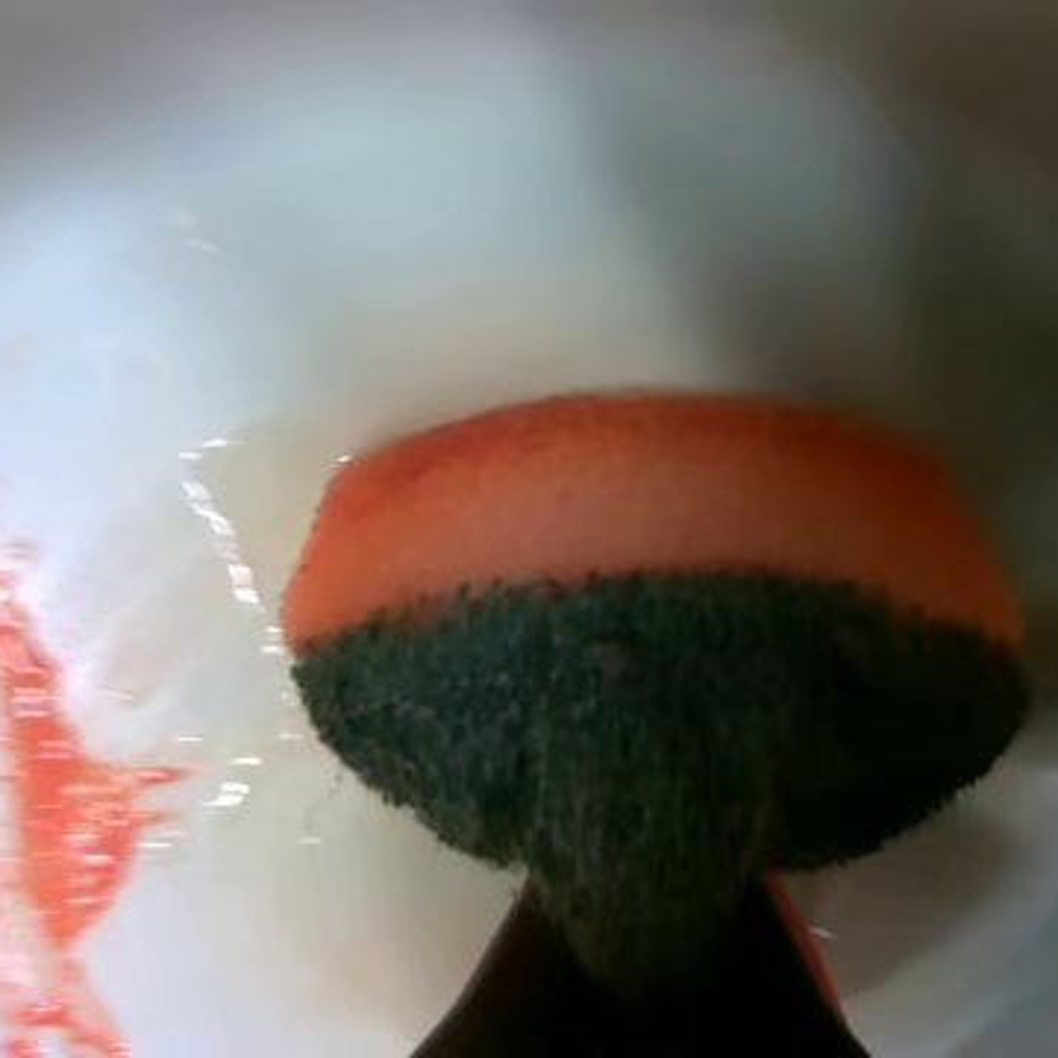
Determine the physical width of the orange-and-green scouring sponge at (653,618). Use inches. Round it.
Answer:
around 2 inches
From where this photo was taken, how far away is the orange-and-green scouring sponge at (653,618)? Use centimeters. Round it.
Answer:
around 7 centimeters
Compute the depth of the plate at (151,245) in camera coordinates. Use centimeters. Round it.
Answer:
around 8 centimeters
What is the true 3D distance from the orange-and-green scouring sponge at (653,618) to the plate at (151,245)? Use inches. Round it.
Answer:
around 2 inches
